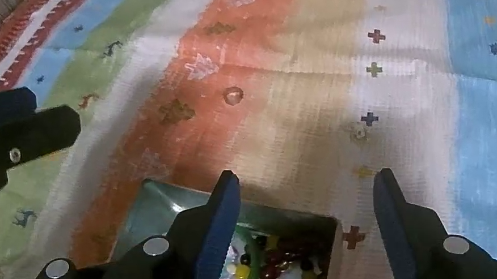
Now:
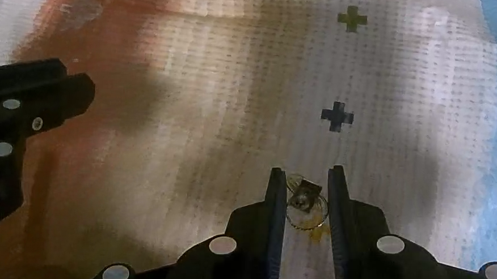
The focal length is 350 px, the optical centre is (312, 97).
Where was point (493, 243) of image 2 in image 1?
[466, 178]
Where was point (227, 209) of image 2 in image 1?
[311, 166]
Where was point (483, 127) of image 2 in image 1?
[451, 117]
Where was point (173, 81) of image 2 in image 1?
[274, 105]
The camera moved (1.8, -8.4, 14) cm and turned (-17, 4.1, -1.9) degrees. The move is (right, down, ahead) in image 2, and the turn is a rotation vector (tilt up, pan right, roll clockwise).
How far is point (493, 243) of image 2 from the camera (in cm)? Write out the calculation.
Same point in image 1: (466, 178)
Lens distortion: too large to triangulate
Depth ≈ 14.7 cm
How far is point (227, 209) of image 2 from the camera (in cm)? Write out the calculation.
Same point in image 1: (311, 166)
Lens distortion: too large to triangulate
Depth ≈ 15.8 cm
